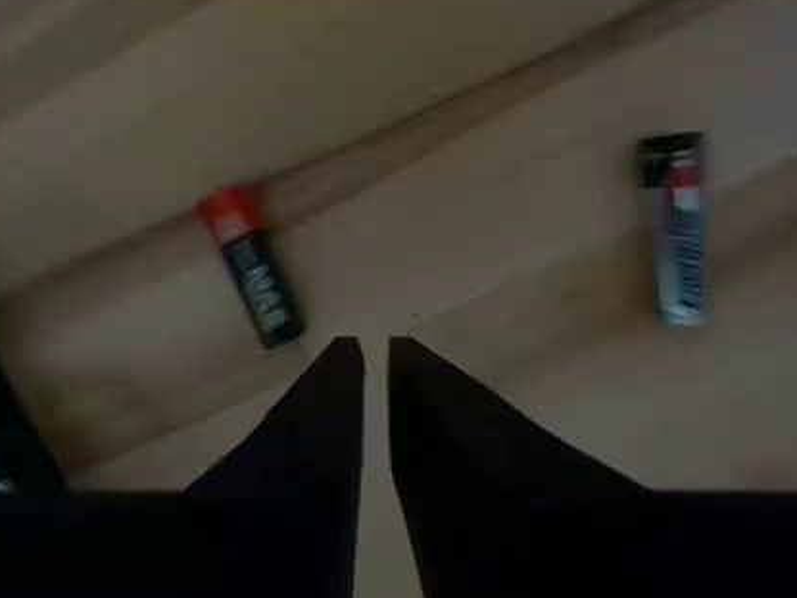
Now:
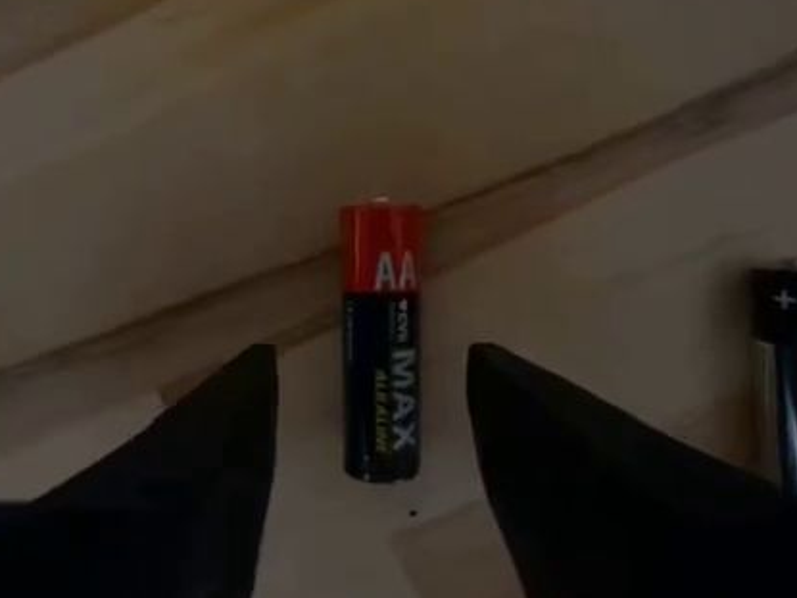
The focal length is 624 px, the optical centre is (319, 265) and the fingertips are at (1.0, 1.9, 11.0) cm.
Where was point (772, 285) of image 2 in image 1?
[648, 148]
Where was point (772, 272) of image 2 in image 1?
[652, 139]
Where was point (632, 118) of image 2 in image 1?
[558, 40]
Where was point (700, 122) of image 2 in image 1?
[609, 38]
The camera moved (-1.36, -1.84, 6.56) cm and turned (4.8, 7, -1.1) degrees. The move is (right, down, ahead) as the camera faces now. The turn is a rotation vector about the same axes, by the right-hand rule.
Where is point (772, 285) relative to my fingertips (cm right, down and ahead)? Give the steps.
In image 1: (648, 148)
Lens distortion: small
With the camera's turn undone = (648, 148) rotated by (-4.8, -7, 1.1) degrees = (555, 211)
Shift in x = 555 − 772 = -217 px
Pixels from centre = 555 − 319 = 236 px
Depth = (focal length × move right − pixels from centre × move ahead) / shift = (624 × (-1.36) − 236 × 6.56) / (-217) = (-848.64 − 1548.16) / (-217) = -2396.8 / (-217) = 11.0 cm
Right of the camera = (x − centre x) × depth / focal length = (772 − 319) × 11.0 / 624 = 8.0 cm
Down from the camera = (y − centre y) × depth / focal length = (285 − 265) × 11.0 / 624 = 0.4 cm
Offset = (right, down, depth) − fingertips = (8.0, 0.4, 11.0) − (1.0, 1.9, 11.0) = (7.0, -1.5, 0.0) cm
Between the fingers? no
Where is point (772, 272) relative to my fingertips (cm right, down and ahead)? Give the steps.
In image 1: (652, 139)
Lens distortion: small
With the camera's turn undone = (652, 139) rotated by (-4.8, -7, 1.1) degrees = (558, 203)
Shift in x = 558 − 772 = -214 px
Pixels from centre = 558 − 319 = 239 px
Depth = (focal length × move right − pixels from centre × move ahead) / shift = (624 × (-1.36) − 239 × 6.56) / (-214) = (-848.64 − 1567.84) / (-214) = -2416.48 / (-214) = 11.3 cm
Right of the camera = (x − centre x) × depth / focal length = (772 − 319) × 11.3 / 624 = 8.2 cm
Down from the camera = (y − centre y) × depth / focal length = (272 − 265) × 11.3 / 624 = 0.1 cm
Offset = (right, down, depth) − fingertips = (8.2, 0.1, 11.3) − (1.0, 1.9, 11.0) = (7.2, -1.8, 0.3) cm
Between the fingers? no
